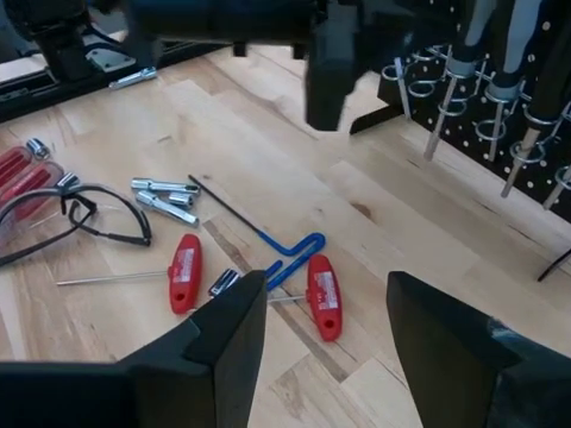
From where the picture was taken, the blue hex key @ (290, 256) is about 35 cm away.
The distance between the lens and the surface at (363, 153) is 45 cm.
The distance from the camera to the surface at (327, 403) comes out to 26 cm.
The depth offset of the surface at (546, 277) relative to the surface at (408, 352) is 24 cm.
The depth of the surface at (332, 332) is 29 cm.
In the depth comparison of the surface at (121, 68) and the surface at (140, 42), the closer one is the surface at (140, 42).
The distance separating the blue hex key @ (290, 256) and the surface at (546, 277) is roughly 22 cm.
